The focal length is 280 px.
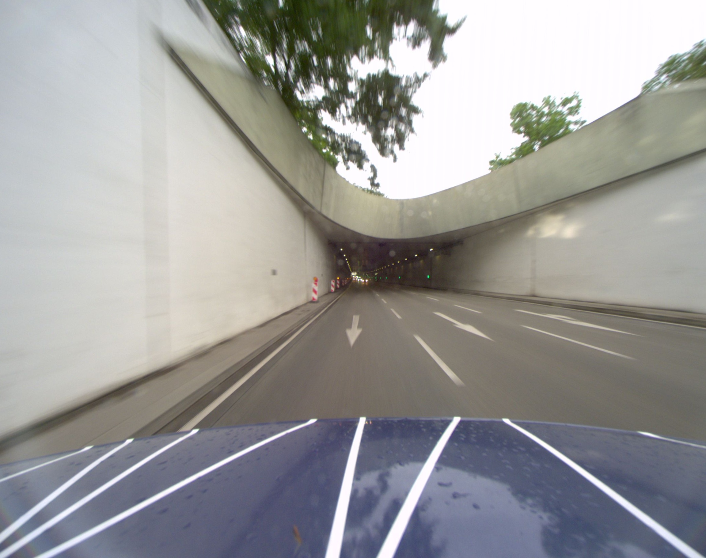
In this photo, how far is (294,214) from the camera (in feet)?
42.6

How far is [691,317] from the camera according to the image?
810cm

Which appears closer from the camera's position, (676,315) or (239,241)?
(239,241)

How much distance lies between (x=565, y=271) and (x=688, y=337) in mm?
7427

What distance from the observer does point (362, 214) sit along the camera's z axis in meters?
22.3

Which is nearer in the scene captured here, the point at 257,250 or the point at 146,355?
the point at 146,355

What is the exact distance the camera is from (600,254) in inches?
445

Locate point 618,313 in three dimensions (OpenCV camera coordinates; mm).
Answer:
(9361, 1199, 9467)

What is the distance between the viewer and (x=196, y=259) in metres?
5.36

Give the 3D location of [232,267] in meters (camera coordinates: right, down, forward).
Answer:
(-2.89, -0.28, 6.83)

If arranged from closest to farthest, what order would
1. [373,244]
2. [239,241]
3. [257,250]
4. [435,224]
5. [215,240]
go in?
[215,240], [239,241], [257,250], [435,224], [373,244]

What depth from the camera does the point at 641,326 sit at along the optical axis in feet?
26.1

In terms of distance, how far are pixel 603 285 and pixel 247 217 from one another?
13845mm

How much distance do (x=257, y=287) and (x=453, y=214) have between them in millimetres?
17534

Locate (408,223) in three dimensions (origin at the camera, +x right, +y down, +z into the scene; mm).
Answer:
(5085, -5070, 25247)

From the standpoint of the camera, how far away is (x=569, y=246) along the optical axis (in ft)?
42.6

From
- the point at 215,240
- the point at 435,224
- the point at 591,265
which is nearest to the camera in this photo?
the point at 215,240

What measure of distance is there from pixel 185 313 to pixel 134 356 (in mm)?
1203

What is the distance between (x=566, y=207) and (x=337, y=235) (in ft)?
50.5

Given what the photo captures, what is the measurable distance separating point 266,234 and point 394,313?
6.29 m

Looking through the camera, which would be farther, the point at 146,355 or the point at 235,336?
the point at 235,336

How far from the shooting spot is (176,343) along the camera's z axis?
188 inches

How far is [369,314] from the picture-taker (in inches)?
484
